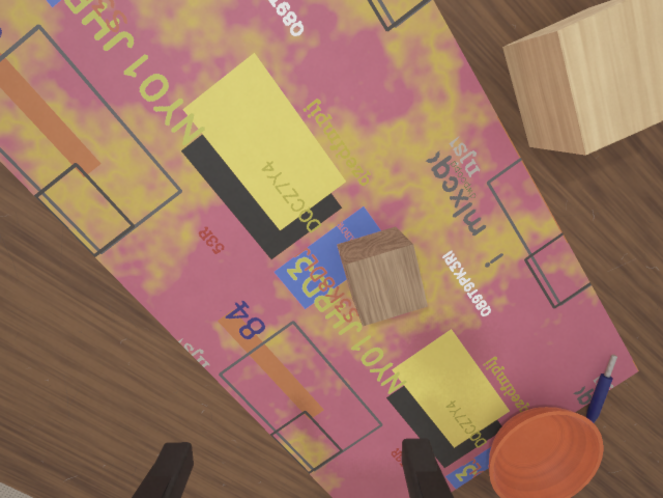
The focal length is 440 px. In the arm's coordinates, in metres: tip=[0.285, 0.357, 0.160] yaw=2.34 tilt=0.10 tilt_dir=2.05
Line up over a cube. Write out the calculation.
Cube: pixel (382, 275)
Going straight down, the gripper lands at: (289, 283)
Offset right in the image ≈ 0.053 m
Offset up in the image ≈ 0.019 m
Image right, in the arm's axes = (cos(yaw), sin(yaw)) = (cos(2.34), sin(2.34)) = (-0.696, 0.718)
Image up, in the arm's axes = (-sin(yaw), cos(yaw)) = (-0.718, -0.696)
Move = offset right × image right + offset up × image up = 0.053 × (-0.696, 0.718) + 0.019 × (-0.718, -0.696) = (-0.051, 0.025) m
Target = tip + move = (0.285, 0.357) + (-0.051, 0.025) = (0.234, 0.382) m
Distance to move = √((-0.051)² + 0.025²) = 0.057 m
Already lined up (within 0.02 m)? 0.057 ≥ 0.02, so no
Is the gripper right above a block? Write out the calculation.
Block: pixel (591, 76)
Going straight down, the gripper lands at: (289, 283)
Offset right in the image ≈ 0.150 m
Offset up in the image ≈ 0.122 m
Image right, in the arm's axes = (cos(yaw), sin(yaw)) = (cos(2.34), sin(2.34)) = (-0.696, 0.718)
Image up, in the arm's axes = (-sin(yaw), cos(yaw)) = (-0.718, -0.696)
Move = offset right × image right + offset up × image up = 0.150 × (-0.696, 0.718) + 0.122 × (-0.718, -0.696) = (-0.192, 0.023) m
Target = tip + move = (0.285, 0.357) + (-0.192, 0.023) = (0.093, 0.380) m
Distance to move = √((-0.192)² + 0.023²) = 0.193 m
Lined up (within 0.02 m)? 0.193 ≥ 0.02, so no
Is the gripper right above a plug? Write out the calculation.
Plug: pixel (601, 391)
Going straight down, the gripper lands at: (289, 283)
Offset right in the image ≈ 0.231 m
Offset up in the image ≈ -0.095 m
Image right, in the arm's axes = (cos(yaw), sin(yaw)) = (cos(2.34), sin(2.34)) = (-0.696, 0.718)
Image up, in the arm's axes = (-sin(yaw), cos(yaw)) = (-0.718, -0.696)
Move = offset right × image right + offset up × image up = 0.231 × (-0.696, 0.718) + (-0.095) × (-0.718, -0.696) = (-0.093, 0.232) m
Target = tip + move = (0.285, 0.357) + (-0.093, 0.232) = (0.192, 0.589) m
Distance to move = √((-0.093)² + 0.232²) = 0.250 m
Lined up (within 0.02 m)? 0.250 ≥ 0.02, so no
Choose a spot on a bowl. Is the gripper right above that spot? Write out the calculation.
Bowl: pixel (544, 454)
Going straight down, the gripper lands at: (289, 283)
Offset right in the image ≈ 0.196 m
Offset up in the image ≈ -0.153 m
Image right, in the arm's axes = (cos(yaw), sin(yaw)) = (cos(2.34), sin(2.34)) = (-0.696, 0.718)
Image up, in the arm's axes = (-sin(yaw), cos(yaw)) = (-0.718, -0.696)
Move = offset right × image right + offset up × image up = 0.196 × (-0.696, 0.718) + (-0.153) × (-0.718, -0.696) = (-0.027, 0.247) m
Target = tip + move = (0.285, 0.357) + (-0.027, 0.247) = (0.258, 0.604) m
Distance to move = √((-0.027)² + 0.247²) = 0.248 m
Lined up (within 0.02 m)? 0.248 ≥ 0.02, so no
